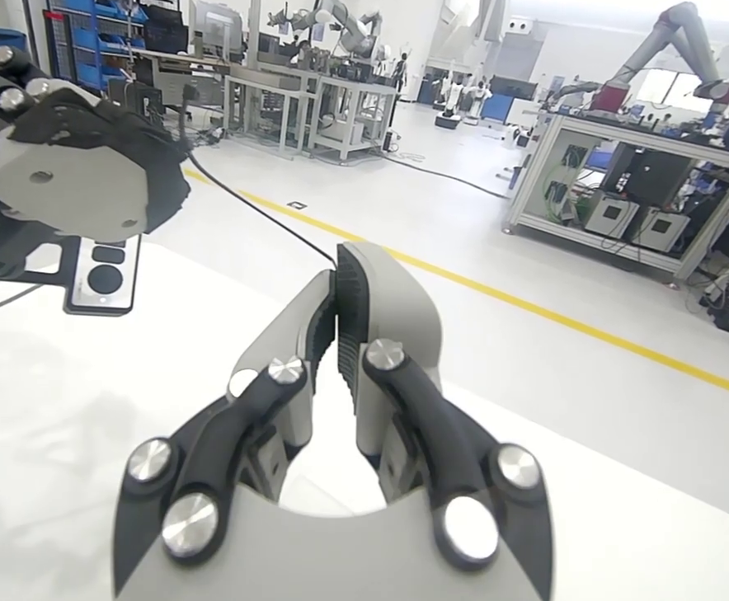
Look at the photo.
Find which of the point at <268, 195> and the point at <128, 420> lies farther from the camera.
A. the point at <268, 195>
B. the point at <128, 420>

A

Is the point at <308, 239> less than 1 m away from where the picture was taken?
A. No
B. Yes

A

Can you tell me whether the point at <368, 91> or the point at <139, 495> is closer to the camera?
A. the point at <139, 495>
B. the point at <368, 91>

A

Looking at this photo, what's the depth of the point at <561, 213>?
A. 4.64 m
B. 2.93 m
C. 1.86 m

B

What is the distance between the camera and the point at <557, 233>?
A. 2.92 m
B. 8.21 m
C. 1.74 m
D. 4.90 m

A

So how far is the point at <128, 420> from the point at <268, 195>?
A. 2.52 m
B. 0.62 m
C. 0.31 m
D. 1.25 m

A

